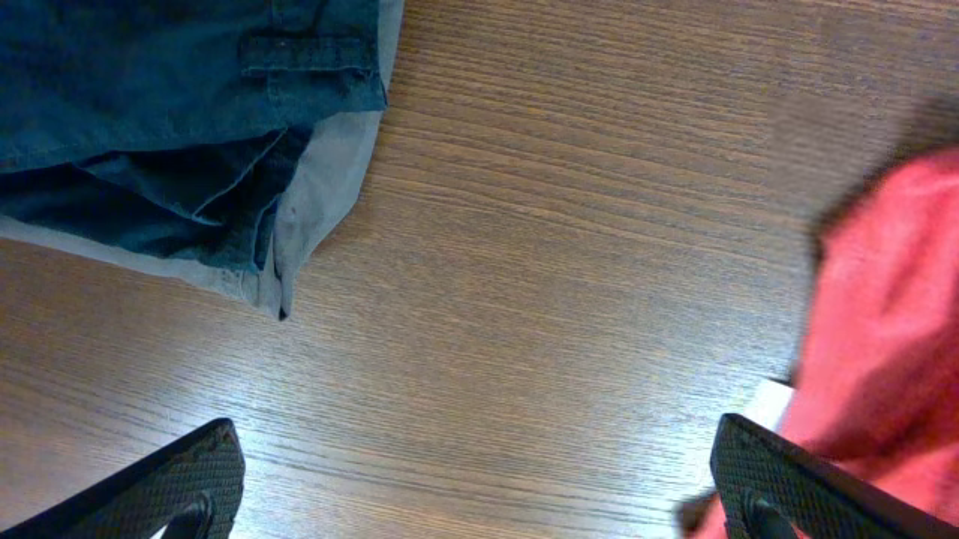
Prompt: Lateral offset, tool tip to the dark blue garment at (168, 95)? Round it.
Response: left: 11 cm

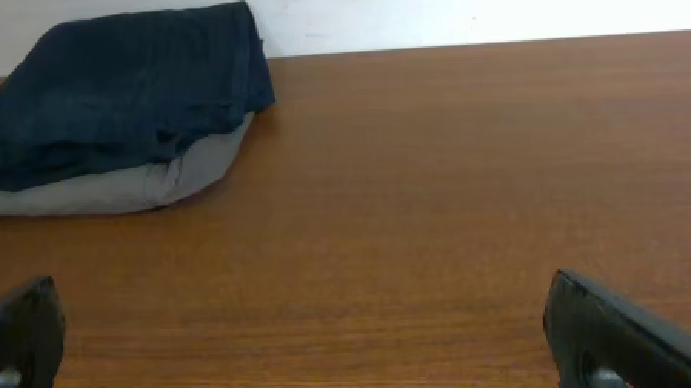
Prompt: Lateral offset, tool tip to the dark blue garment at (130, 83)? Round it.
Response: left: 17 cm

